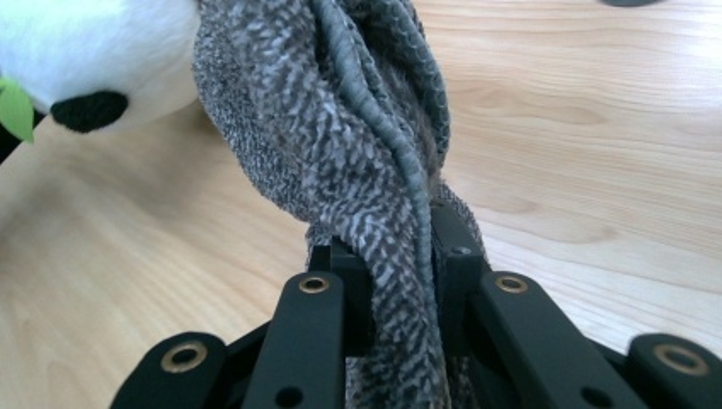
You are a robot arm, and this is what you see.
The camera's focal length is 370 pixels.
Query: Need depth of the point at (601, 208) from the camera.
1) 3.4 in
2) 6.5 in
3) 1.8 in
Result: 2) 6.5 in
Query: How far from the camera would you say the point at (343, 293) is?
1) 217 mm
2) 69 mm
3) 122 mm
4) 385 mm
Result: 2) 69 mm
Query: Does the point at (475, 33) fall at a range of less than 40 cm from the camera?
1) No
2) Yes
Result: 2) Yes
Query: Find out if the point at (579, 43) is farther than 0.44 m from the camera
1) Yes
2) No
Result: 2) No
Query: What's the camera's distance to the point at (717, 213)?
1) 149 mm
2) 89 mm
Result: 1) 149 mm
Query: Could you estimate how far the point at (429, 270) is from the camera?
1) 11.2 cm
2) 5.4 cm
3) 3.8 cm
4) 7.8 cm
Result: 4) 7.8 cm
